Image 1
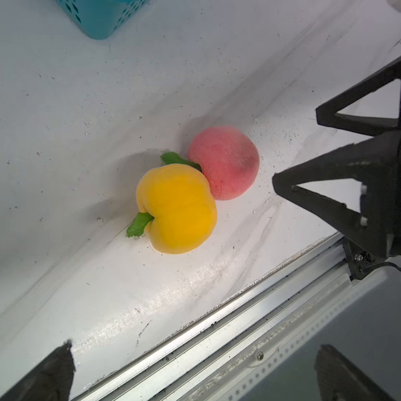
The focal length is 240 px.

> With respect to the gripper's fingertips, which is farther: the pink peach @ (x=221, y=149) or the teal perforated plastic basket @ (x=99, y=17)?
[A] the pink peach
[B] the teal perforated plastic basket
[B] the teal perforated plastic basket
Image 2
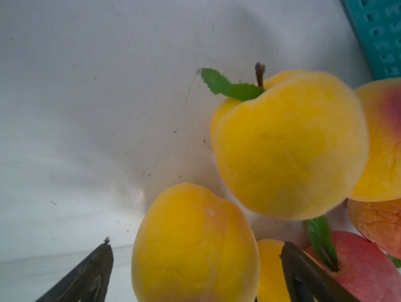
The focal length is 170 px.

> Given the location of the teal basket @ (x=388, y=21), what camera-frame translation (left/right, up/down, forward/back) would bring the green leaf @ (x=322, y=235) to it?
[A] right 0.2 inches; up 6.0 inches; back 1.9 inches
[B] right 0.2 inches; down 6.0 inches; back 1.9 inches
[A] right 0.2 inches; up 6.0 inches; back 1.9 inches
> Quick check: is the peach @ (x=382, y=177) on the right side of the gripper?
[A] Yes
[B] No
[A] Yes
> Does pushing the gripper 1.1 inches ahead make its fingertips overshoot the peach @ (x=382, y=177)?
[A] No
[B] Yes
[B] Yes
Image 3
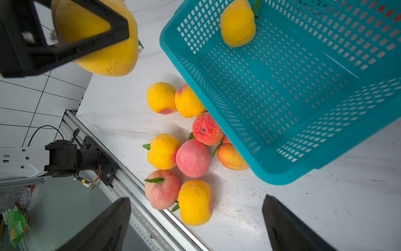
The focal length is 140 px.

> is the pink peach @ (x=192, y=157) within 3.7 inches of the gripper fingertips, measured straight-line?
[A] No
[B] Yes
[A] No
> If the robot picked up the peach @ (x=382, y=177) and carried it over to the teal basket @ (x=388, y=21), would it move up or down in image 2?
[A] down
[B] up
[B] up
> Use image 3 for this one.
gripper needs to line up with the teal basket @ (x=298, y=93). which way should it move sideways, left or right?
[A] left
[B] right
[B] right
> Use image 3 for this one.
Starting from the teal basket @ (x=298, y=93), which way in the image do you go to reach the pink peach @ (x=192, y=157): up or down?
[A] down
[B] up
[A] down
